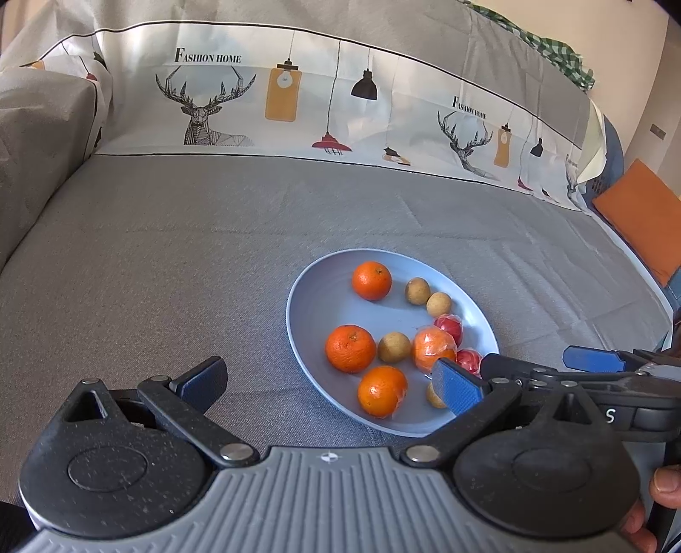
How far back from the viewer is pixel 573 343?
1.113 ft

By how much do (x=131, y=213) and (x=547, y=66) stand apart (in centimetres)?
113.3

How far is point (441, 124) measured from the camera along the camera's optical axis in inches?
25.69

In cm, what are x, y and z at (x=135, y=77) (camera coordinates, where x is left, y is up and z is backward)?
(35.3, 37.1, -39.5)

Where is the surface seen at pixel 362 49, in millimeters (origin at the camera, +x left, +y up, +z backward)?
(-62, 474, -512)

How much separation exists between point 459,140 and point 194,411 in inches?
31.88

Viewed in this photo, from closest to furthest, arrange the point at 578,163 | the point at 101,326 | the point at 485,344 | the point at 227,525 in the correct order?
the point at 227,525 < the point at 101,326 < the point at 485,344 < the point at 578,163

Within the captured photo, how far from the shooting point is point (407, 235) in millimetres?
413

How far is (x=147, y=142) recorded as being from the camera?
17.12 inches

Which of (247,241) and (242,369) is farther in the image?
(247,241)

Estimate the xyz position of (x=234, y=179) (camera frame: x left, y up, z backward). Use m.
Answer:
(0.136, 0.147, -0.412)

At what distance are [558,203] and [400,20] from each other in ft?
2.43

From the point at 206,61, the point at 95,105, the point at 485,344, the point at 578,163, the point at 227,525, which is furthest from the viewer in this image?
the point at 578,163

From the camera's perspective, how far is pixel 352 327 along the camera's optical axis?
0.24 metres

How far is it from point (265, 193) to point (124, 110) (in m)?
0.35

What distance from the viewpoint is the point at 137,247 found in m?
0.28

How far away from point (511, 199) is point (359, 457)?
763 millimetres

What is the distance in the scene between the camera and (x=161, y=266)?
0.27m

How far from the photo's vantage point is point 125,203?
1.035ft

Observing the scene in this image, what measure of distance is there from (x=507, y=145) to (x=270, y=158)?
0.67 m

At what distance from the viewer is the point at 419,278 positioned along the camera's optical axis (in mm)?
313

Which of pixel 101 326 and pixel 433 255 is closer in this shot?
pixel 101 326

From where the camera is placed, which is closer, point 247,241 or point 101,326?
point 101,326
